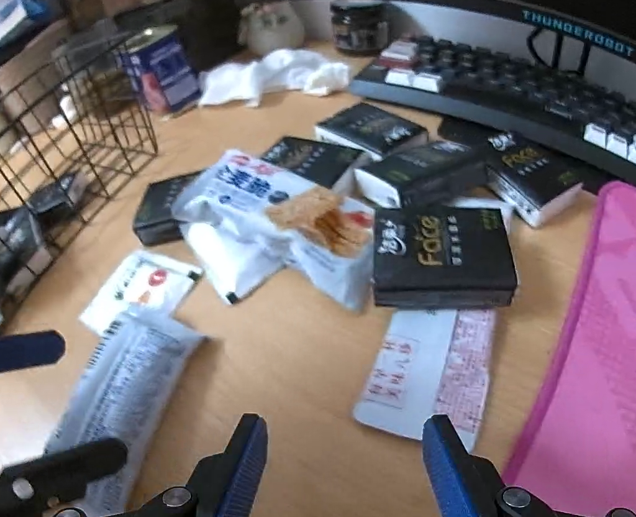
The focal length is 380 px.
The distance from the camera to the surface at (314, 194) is one hundred ninety-five millimetres.
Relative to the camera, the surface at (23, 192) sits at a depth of three hundred fifty-eight millimetres.
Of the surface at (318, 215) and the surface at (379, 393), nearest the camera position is the surface at (379, 393).
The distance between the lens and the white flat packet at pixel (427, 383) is one hundred forty-six millimetres.
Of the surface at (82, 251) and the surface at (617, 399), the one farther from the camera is the surface at (82, 251).
